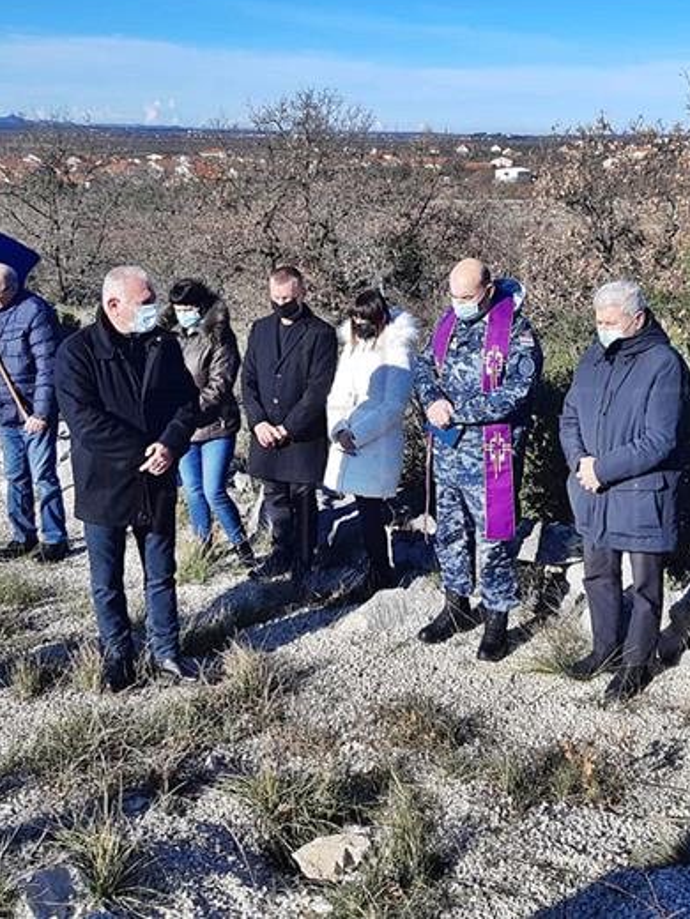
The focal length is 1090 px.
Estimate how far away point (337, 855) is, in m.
3.721
